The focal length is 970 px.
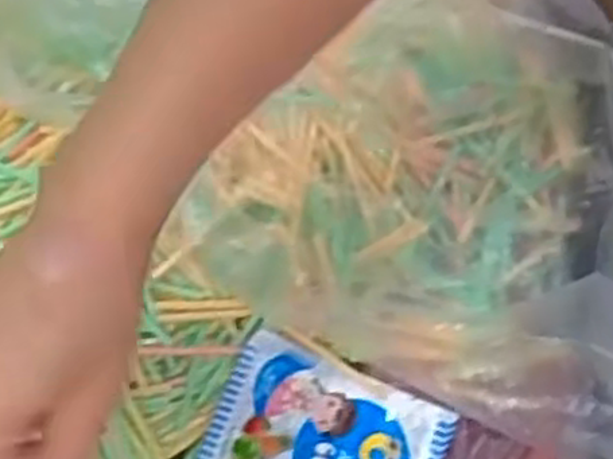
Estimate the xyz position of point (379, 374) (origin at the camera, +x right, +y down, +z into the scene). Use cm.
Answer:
(3.5, 6.9, 46.0)

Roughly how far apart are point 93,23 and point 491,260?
0.220m

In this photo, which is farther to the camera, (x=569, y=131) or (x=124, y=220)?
(x=569, y=131)

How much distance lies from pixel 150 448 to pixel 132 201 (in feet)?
0.538

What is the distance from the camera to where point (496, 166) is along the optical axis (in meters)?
0.484

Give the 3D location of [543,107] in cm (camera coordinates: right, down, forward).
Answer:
(12.1, -6.2, 49.7)

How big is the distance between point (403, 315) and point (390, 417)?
0.050 metres

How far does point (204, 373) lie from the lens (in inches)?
18.41

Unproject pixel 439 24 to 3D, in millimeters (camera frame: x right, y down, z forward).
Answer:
(62, -95, 455)

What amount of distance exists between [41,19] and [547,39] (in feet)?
0.802

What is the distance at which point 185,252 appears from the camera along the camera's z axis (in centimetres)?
46.3

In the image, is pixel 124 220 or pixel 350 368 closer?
pixel 124 220

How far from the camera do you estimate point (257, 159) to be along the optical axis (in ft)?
1.526

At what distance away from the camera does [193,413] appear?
46.0 cm

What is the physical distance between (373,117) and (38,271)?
0.665 feet

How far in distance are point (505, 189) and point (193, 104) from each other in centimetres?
20.9

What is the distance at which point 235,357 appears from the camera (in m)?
0.468

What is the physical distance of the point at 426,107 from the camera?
48.0 centimetres

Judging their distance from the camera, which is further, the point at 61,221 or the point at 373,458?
the point at 373,458

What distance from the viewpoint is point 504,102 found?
0.496 metres

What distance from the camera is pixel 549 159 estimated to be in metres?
0.491
